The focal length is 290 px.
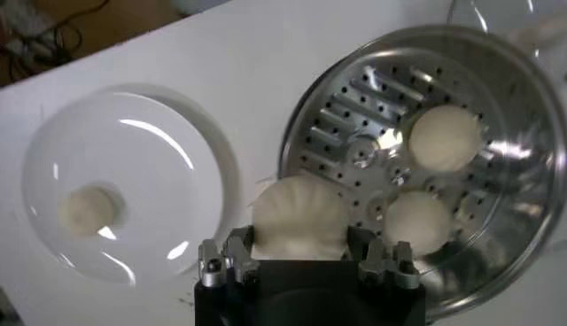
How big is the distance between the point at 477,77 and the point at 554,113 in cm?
8.3

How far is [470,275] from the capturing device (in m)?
0.327

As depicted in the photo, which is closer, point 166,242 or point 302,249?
point 302,249

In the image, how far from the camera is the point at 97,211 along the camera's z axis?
46.3cm

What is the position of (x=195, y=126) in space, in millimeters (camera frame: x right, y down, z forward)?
(-150, -62, 477)

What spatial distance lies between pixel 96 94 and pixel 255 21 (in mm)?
276

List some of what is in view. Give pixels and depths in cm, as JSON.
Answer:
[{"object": "shiny steel steamer", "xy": [523, 134], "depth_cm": 33.2}, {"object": "white plate", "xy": [169, 169], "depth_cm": 48.2}]

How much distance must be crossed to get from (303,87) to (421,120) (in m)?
0.206

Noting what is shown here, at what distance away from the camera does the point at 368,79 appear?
1.099ft

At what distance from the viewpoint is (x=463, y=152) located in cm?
31.3

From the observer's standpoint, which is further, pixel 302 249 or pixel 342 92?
pixel 342 92

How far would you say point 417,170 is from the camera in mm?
356

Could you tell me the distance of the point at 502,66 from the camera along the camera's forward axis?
291mm

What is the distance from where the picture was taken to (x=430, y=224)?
0.324 meters

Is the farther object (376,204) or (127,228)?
(127,228)

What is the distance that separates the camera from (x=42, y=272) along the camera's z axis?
0.505m

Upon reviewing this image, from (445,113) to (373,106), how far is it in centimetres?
7.8

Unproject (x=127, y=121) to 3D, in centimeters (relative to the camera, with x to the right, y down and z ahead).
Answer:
(-25.5, -6.8, 46.0)
